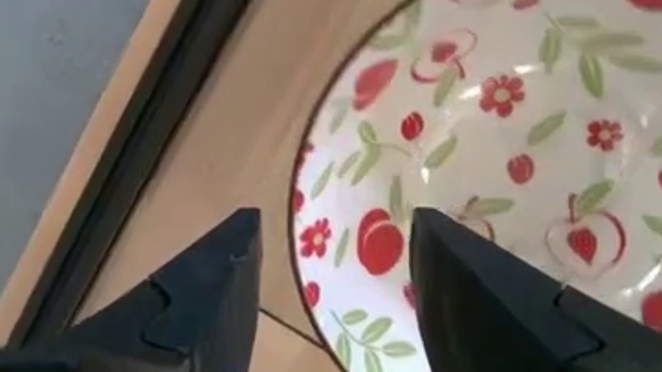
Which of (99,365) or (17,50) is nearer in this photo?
(99,365)

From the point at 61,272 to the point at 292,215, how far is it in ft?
0.583

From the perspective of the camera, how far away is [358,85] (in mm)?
132

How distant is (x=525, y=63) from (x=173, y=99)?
13.9 cm

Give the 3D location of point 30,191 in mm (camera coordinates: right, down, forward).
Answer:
(-639, 13, 1211)

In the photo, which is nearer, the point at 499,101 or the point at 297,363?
the point at 499,101

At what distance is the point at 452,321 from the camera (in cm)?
8.7

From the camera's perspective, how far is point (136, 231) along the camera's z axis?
267 mm

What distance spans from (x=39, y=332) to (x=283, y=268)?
125 millimetres

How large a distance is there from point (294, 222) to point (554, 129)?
3.25 inches

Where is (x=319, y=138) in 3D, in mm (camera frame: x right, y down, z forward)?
(-3, -11, 132)

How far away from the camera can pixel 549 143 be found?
0.566 feet

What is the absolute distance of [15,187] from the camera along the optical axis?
1.214m

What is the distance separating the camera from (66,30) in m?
1.108

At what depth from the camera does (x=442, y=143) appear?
173 mm

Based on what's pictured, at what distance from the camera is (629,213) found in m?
0.171

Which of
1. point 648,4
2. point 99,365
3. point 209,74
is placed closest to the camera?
point 99,365

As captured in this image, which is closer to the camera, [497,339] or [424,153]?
[497,339]

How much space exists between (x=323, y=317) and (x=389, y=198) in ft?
0.144

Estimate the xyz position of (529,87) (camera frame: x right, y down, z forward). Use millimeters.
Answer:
(54, -28, 166)

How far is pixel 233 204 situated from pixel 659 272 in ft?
0.527

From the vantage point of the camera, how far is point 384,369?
6.02 inches

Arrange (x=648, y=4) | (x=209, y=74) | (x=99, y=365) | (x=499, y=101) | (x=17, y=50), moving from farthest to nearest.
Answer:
(x=17, y=50)
(x=209, y=74)
(x=499, y=101)
(x=648, y=4)
(x=99, y=365)
